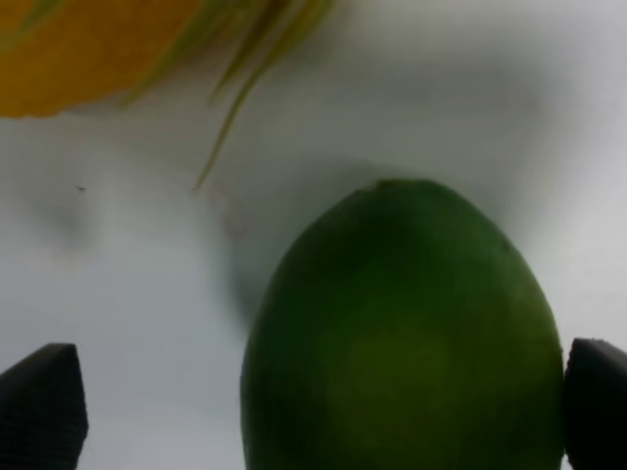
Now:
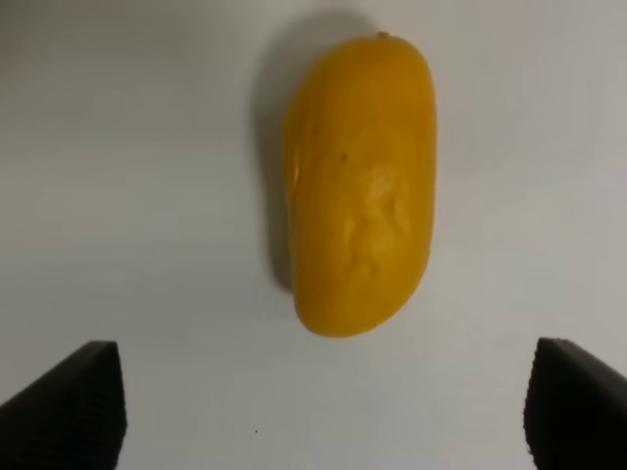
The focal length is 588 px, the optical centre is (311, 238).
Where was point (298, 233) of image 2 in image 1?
out of view
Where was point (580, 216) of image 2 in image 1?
out of view
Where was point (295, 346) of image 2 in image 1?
out of view
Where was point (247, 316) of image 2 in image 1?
out of view
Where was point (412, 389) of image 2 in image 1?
out of view
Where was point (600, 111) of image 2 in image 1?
out of view
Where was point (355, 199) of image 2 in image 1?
out of view
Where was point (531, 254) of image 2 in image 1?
out of view
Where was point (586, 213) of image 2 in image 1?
out of view
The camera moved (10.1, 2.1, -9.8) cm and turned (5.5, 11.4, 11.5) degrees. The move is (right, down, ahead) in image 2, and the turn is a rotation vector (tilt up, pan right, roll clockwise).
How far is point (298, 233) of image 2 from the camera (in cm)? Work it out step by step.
Same point in image 1: out of view, so can't triangulate
Depth by eye ≈ 22.7 cm
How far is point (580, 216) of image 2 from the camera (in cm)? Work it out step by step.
Same point in image 1: out of view, so can't triangulate
Depth by eye ≈ 28.0 cm
